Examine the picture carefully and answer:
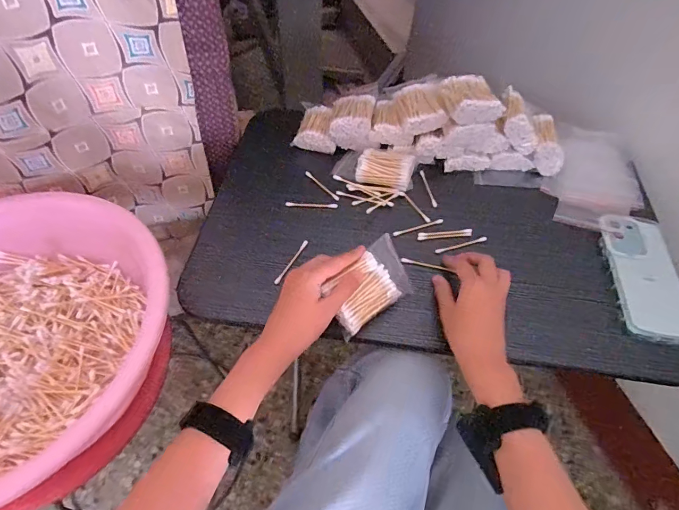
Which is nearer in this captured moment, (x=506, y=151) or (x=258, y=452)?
(x=506, y=151)

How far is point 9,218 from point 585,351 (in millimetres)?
680

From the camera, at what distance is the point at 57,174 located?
0.510 m

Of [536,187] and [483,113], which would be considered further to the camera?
[536,187]

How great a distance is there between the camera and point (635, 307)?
1.439 feet

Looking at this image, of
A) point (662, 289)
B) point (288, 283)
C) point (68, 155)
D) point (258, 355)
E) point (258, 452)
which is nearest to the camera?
point (258, 355)

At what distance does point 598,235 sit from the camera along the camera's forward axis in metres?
0.497

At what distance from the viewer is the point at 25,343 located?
0.439m

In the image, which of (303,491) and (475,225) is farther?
(475,225)

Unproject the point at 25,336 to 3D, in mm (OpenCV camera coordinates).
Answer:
(-352, 92, 443)

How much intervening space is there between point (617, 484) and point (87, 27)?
1.049 m

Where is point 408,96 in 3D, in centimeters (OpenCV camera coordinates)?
(9.4, -21.7, 54.5)

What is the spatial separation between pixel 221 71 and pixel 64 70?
0.576 feet

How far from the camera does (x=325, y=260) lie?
1.340 ft

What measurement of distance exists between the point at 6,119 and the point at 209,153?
0.764 ft

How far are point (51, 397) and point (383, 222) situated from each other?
42.2 centimetres

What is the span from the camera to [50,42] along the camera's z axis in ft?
1.348

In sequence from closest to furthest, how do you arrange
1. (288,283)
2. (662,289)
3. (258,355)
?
(258,355)
(288,283)
(662,289)

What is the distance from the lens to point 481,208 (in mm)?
534

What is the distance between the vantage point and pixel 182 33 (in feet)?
1.496

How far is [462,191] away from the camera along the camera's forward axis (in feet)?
1.812

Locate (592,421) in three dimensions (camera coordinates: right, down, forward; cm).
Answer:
(48.6, 31.9, 76.8)

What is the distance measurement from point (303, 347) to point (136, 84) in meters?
0.379
